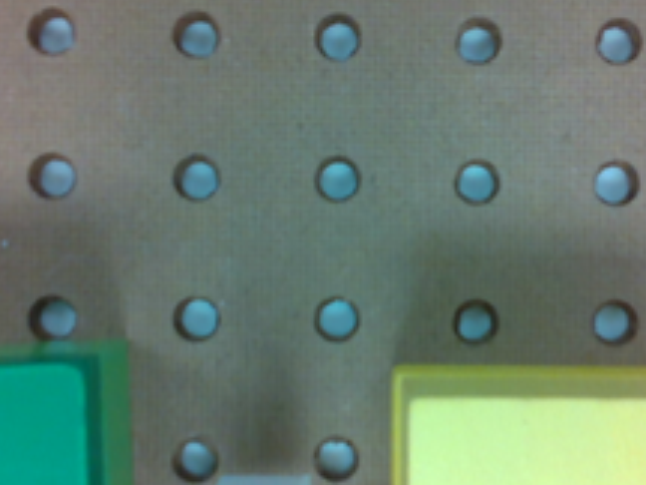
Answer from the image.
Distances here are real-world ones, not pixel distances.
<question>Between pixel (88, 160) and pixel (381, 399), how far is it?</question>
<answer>6.8 cm</answer>
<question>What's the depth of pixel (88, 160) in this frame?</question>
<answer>16.6 cm</answer>
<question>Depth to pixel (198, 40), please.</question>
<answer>16.9 cm</answer>
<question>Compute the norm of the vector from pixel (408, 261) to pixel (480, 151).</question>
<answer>2.4 cm</answer>
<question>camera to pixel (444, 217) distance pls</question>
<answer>16.6 cm</answer>
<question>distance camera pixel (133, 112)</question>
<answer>16.6 cm</answer>
